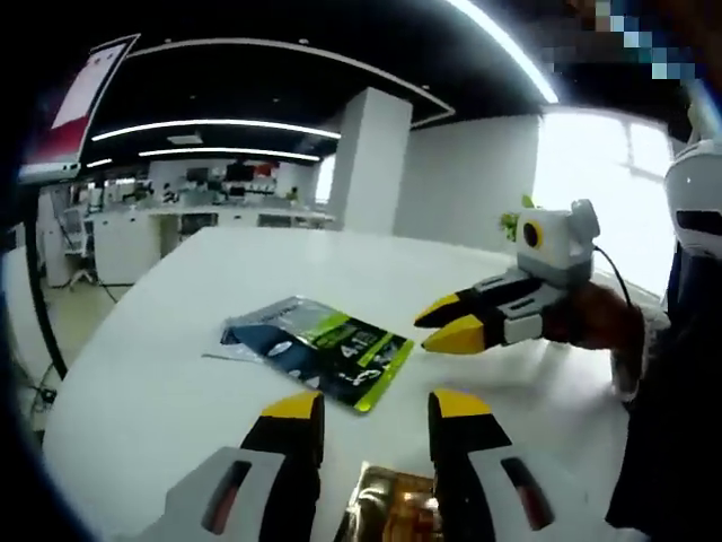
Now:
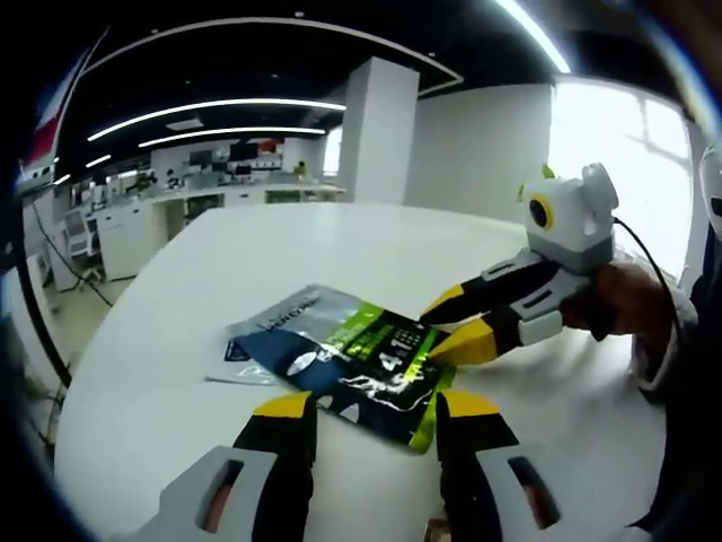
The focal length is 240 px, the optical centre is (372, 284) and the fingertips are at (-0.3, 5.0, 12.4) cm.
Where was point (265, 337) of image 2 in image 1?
[254, 328]
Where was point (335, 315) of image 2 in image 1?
[312, 318]
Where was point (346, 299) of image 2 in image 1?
[322, 308]
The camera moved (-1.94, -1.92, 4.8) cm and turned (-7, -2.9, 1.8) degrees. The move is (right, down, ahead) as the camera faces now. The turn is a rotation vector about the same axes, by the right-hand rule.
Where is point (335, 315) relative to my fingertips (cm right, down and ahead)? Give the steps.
In image 1: (312, 318)
Lens distortion: small
With the camera's turn undone = (312, 318) rotated by (7, 2.9, -1.8) degrees = (326, 290)
Shift in y = 290 - 315 = -25 px
Pixels from centre = 290 - 284 = 6 px
Depth = (focal length · move down - pixels from centre · move ahead) / shift = (240 · (-1.92) - 6 · 4.8) / (-25) = (-460.8 - 28.8) / (-25) = -489.6 / (-25) = 19.6 cm
Right of the camera = (x - centre x) · depth / focal length = (335 - 372) · 19.6 / 240 = -3.0 cm
Down from the camera = (y - centre y) · depth / focal length = (315 - 284) · 19.6 / 240 = 2.5 cm
Offset = (right, down, depth) - fingertips = (-3.0, 2.5, 19.6) - (-0.3, 5.0, 12.4) = (-2.7, -2.5, 7.2) cm
Between the fingers? no
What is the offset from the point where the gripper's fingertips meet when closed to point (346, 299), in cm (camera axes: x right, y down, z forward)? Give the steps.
In image 1: (322, 308)
Lens distortion: small
With the camera's turn undone = (322, 308) rotated by (7, 2.9, -1.8) degrees = (335, 280)
Shift in y = 280 - 299 = -19 px
Pixels from centre = 280 - 284 = -4 px
Depth = (focal length · move down - pixels from centre · move ahead) / shift = (240 · (-1.92) - (-4) · 4.8) / (-19) = (-460.8 - (-19.2)) / (-19) = -441.6 / (-19) = 23.2 cm
Right of the camera = (x - centre x) · depth / focal length = (346 - 372) · 23.2 / 240 = -2.5 cm
Down from the camera = (y - centre y) · depth / focal length = (299 - 284) · 23.2 / 240 = 1.4 cm
Offset = (right, down, depth) - fingertips = (-2.5, 1.4, 23.2) - (-0.3, 5.0, 12.4) = (-2.2, -3.6, 10.8) cm
Between the fingers? no
